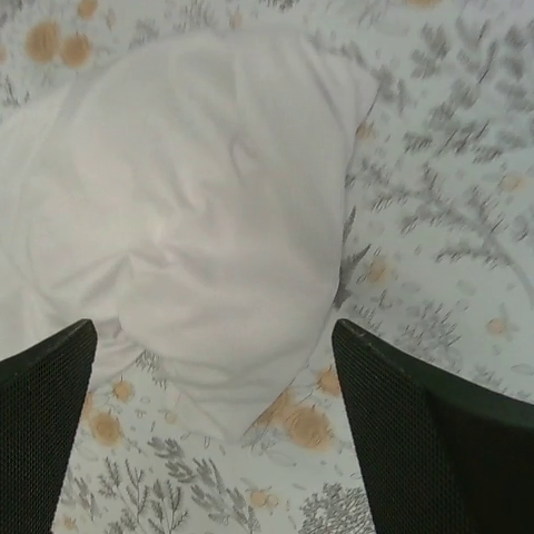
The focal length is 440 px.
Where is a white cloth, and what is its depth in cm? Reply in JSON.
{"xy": [166, 208], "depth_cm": 30.6}
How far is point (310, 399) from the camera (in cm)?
30.9
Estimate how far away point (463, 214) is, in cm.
27.5
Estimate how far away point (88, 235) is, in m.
0.328
